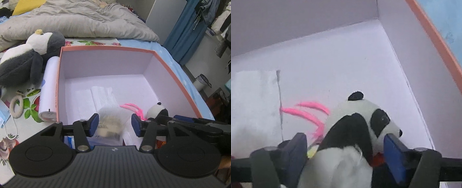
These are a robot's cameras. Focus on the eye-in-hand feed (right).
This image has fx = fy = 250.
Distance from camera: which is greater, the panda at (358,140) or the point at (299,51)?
the point at (299,51)
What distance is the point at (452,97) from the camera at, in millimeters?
about 156 mm
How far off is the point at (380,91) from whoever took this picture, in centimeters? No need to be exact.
about 28 cm
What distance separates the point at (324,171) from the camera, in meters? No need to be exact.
about 0.11 m
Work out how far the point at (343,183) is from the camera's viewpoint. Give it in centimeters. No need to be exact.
about 11 cm
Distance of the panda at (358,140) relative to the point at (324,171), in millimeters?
about 26 mm
